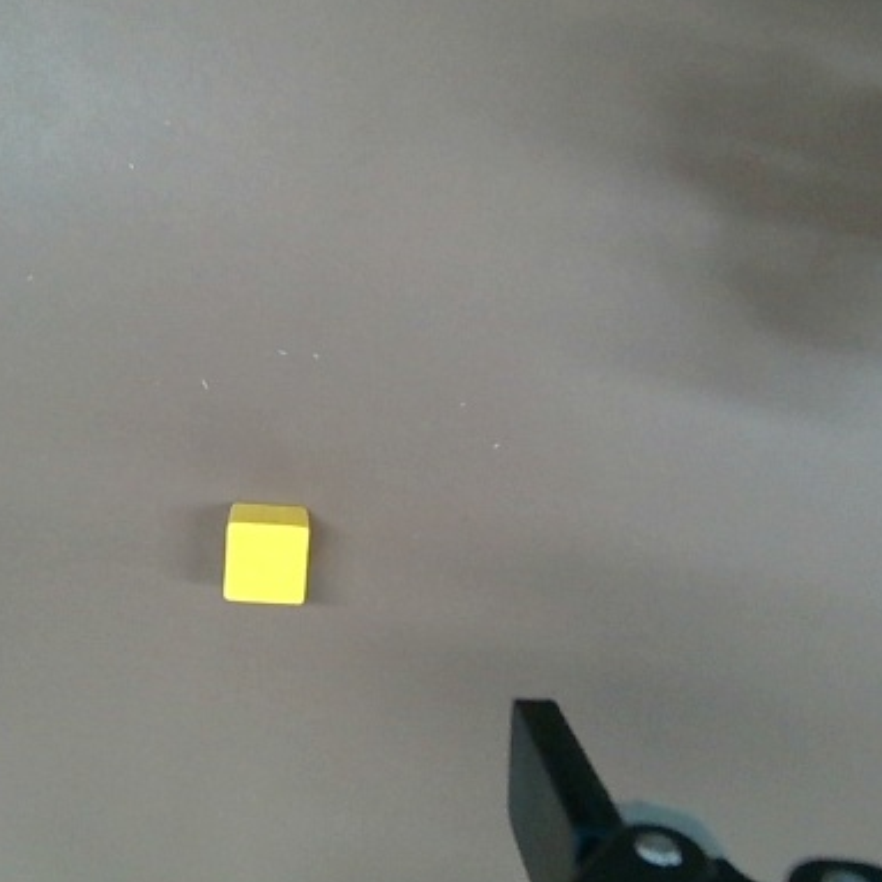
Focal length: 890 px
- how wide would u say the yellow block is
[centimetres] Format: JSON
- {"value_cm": 5.2}
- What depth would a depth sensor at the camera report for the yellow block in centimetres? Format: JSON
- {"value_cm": 54.1}
